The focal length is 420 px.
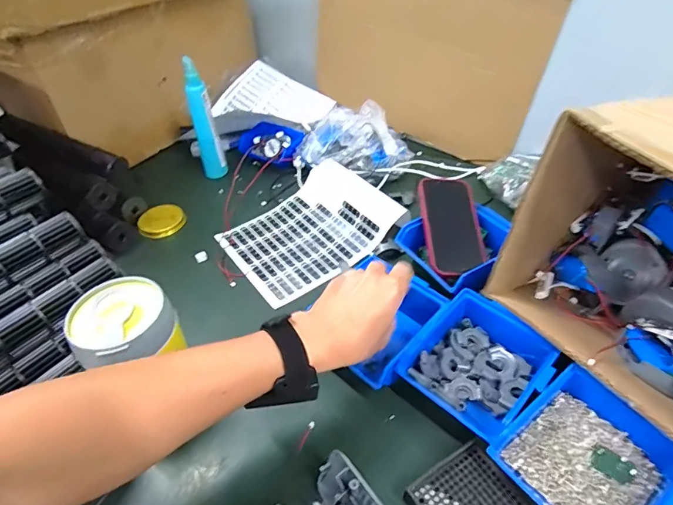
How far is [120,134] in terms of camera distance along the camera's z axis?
83.0 cm

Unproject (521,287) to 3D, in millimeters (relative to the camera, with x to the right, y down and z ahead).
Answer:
(221, 42, 505)

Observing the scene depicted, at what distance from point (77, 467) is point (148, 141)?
73.3 centimetres

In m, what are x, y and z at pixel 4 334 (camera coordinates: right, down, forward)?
(-0.362, 0.089, 0.460)

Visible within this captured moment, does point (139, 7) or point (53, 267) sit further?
point (139, 7)

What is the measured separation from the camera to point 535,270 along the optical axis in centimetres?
50.7

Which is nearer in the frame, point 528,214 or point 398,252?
point 528,214

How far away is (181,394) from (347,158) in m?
0.544

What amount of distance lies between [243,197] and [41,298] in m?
0.345

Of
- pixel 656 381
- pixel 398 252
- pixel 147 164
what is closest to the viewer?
pixel 656 381

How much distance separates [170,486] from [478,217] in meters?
0.487

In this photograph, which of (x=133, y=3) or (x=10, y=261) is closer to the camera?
(x=10, y=261)

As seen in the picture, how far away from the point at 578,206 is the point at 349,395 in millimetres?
341

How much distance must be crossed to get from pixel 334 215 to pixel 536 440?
16.34 inches

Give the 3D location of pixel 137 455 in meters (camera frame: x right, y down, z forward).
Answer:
(-0.142, 0.145, 0.301)

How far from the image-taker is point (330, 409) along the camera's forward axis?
18.40 inches

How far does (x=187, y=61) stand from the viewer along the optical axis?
67.4cm

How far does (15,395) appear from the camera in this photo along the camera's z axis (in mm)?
277

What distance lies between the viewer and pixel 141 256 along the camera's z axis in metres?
0.639

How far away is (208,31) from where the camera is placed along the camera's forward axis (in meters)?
0.852

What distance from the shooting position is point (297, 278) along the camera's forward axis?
0.604 meters

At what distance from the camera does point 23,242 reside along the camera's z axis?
1.657 ft

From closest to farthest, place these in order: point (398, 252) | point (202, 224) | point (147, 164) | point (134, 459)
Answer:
point (134, 459) → point (398, 252) → point (202, 224) → point (147, 164)
